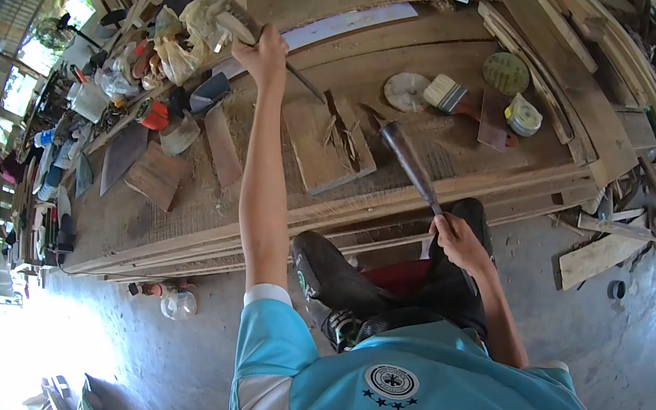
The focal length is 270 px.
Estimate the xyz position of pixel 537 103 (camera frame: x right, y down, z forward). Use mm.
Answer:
(394, -204, 366)

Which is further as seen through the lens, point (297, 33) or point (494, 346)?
point (297, 33)

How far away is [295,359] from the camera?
0.217m

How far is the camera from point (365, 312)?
19.15 inches

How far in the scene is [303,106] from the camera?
44.8cm

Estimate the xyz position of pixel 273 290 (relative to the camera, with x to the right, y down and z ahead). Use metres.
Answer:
(-0.054, 0.083, 0.247)

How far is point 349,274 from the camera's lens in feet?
1.775

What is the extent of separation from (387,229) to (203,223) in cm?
49.6

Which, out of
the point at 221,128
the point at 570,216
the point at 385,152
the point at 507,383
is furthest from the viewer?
the point at 570,216

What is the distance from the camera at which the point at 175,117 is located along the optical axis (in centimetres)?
60.3

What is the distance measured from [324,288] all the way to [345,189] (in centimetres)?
21.4

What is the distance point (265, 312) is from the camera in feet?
0.739

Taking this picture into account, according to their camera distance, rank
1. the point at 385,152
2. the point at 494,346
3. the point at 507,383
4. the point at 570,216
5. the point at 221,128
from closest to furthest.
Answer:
the point at 507,383, the point at 494,346, the point at 385,152, the point at 221,128, the point at 570,216

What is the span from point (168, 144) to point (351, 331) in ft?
1.923

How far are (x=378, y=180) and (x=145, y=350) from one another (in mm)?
1812

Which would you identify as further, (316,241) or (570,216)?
(570,216)

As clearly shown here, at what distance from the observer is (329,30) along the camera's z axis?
1.697 feet

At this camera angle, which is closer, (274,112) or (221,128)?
(274,112)

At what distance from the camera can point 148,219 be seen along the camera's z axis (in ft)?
1.803

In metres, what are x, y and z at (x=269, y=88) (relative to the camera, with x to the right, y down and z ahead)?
(-0.075, -0.147, 0.308)

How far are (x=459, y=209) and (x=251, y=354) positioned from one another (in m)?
0.501

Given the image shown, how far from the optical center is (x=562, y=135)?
33.4 cm

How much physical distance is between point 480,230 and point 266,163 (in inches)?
16.92
